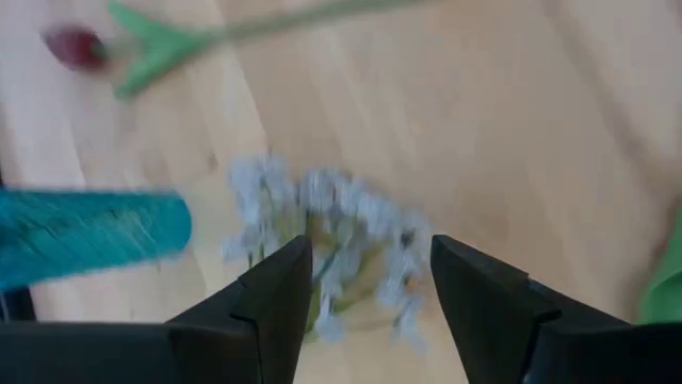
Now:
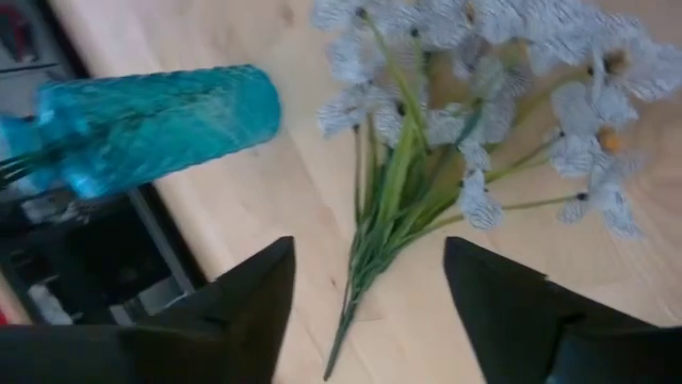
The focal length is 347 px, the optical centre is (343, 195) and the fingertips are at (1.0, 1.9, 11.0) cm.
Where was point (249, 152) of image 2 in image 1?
[152, 264]
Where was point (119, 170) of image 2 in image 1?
[27, 267]
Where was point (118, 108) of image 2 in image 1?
[48, 217]
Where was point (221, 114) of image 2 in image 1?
[136, 230]
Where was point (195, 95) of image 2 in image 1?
[118, 213]
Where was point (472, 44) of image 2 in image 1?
[334, 213]
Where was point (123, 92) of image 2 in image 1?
[56, 204]
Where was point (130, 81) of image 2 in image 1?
[64, 196]
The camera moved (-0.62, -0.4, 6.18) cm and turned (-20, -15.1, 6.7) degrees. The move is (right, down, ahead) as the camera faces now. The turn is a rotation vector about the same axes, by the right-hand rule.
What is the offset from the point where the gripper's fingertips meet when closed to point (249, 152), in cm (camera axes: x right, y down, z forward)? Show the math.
Match in image 1: (152, 264)
Lens distortion: small, but the parallax is too slight for a reliable depth
Estimated depth ≈ 25.6 cm
Right of the camera = (x − centre x) × depth / focal length = (249 − 343) × 25.6 / 347 = -6.9 cm
Down from the camera = (y − centre y) × depth / focal length = (152 − 195) × 25.6 / 347 = -3.2 cm
From the fingertips = (right, down, depth) − fingertips = (-6.9, -3.2, 25.6) − (1.0, 1.9, 11.0) = (-7.9, -5.1, 14.6) cm
Is that point where the fingertips would close? no
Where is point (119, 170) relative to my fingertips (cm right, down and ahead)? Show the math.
Match in image 1: (27, 267)
Lens distortion: small
Corrected for the turn = (27, 267) rotated by (20, 15.1, -6.7) degrees = (171, 167)
Disparity in x = 171 − 119 = 52 px
Pixels from centre = 171 − 343 = -172 px
Depth = (focal length × move right − pixels from centre × move ahead) / disparity = (347 × (-0.62) − (-172) × 6.18) / 52 = (-215.14 − (-1062.96)) / 52 = 847.82 / 52 = 16.3 cm
Right of the camera = (x − centre x) × depth / focal length = (119 − 343) × 16.3 / 347 = -10.5 cm
Down from the camera = (y − centre y) × depth / focal length = (170 − 195) × 16.3 / 347 = -1.2 cm
From the fingertips = (right, down, depth) − fingertips = (-10.5, -1.2, 16.3) − (1.0, 1.9, 11.0) = (-11.5, -3.1, 5.3) cm
Is that point where the fingertips would close? no
